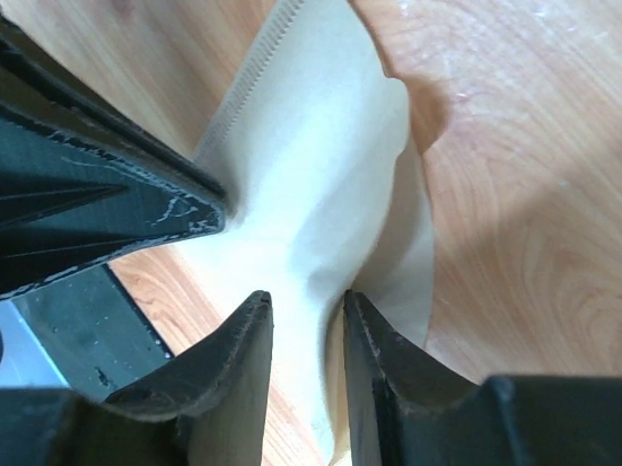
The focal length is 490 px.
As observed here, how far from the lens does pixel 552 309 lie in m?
0.12

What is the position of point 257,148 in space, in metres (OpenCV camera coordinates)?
(-0.016, -0.026, 0.150)

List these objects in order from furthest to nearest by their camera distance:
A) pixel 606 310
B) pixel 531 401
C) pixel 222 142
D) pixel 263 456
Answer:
1. pixel 263 456
2. pixel 222 142
3. pixel 606 310
4. pixel 531 401

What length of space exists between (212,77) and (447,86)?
0.08 m

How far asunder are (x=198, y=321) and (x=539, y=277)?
141 mm

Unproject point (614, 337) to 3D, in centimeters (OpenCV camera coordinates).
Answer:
(7.0, 2.4, 11.0)

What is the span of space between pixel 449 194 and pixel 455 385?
0.06 meters

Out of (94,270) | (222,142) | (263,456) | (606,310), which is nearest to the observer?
(606,310)

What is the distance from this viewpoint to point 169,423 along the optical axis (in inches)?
1.76

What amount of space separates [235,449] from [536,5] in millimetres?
102

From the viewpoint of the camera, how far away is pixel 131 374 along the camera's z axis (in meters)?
0.26

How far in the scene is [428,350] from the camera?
0.466 feet

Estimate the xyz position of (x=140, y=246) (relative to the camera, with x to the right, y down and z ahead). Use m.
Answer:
(-0.054, 0.004, 0.151)

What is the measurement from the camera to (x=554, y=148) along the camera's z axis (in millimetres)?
105

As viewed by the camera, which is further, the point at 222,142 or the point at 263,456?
the point at 263,456

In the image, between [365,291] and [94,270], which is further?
[94,270]

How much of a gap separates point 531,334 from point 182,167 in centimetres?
11.2

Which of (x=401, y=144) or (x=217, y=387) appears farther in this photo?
(x=401, y=144)

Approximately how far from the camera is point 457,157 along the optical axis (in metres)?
0.12

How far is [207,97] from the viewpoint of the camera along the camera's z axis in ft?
0.53

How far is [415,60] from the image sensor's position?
0.12 meters

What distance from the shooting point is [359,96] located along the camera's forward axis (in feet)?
0.42

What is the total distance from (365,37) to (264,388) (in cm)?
9.3
